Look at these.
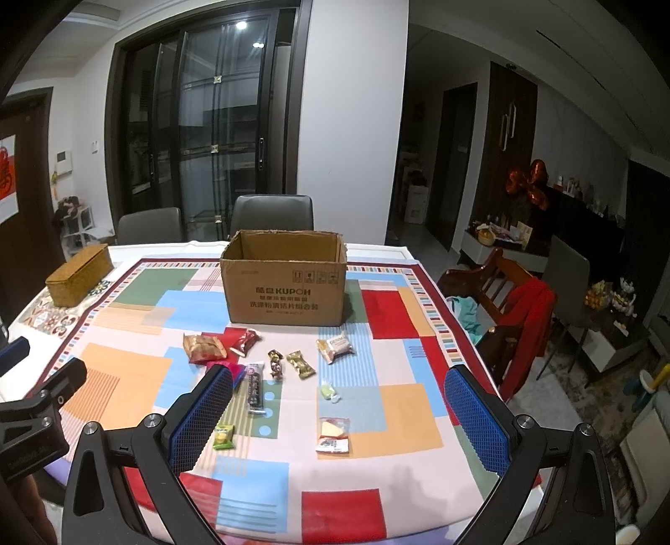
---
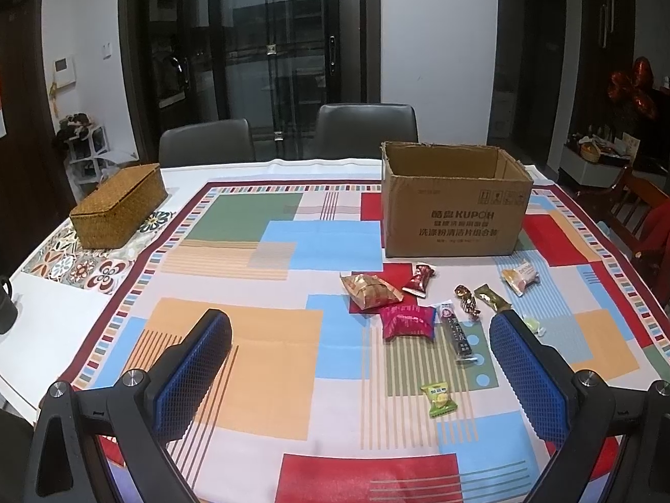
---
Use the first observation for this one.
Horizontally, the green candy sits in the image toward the left.
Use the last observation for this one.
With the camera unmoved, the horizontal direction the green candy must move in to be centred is left.
